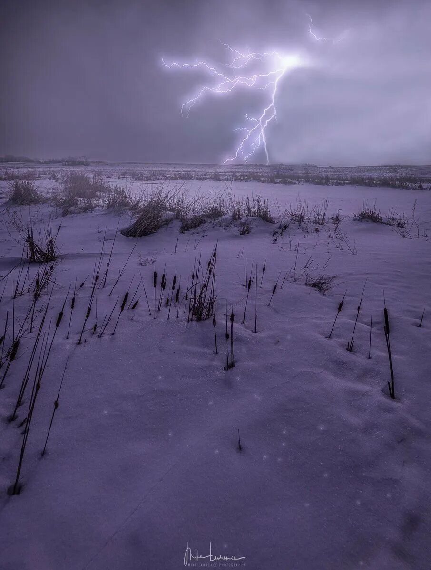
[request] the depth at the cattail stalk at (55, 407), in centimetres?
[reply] 193.0
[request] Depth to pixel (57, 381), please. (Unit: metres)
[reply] 2.333
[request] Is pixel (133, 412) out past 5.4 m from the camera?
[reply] No
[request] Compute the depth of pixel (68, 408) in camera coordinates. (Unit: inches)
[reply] 84.7
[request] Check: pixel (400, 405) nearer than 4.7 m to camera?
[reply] Yes
